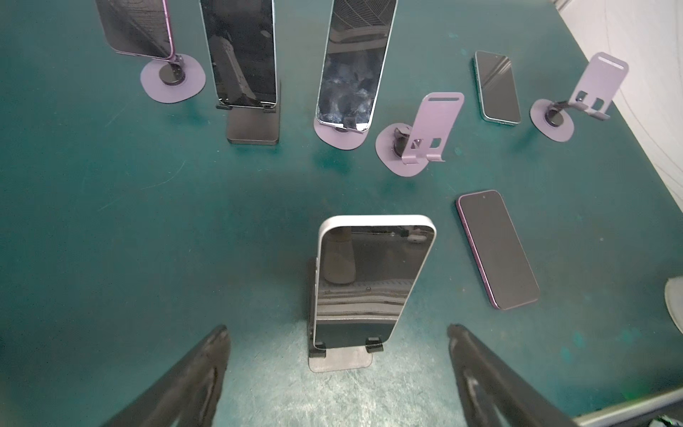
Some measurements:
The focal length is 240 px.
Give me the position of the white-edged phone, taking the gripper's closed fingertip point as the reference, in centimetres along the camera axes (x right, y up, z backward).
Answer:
(2.3, 0.1, -7.2)
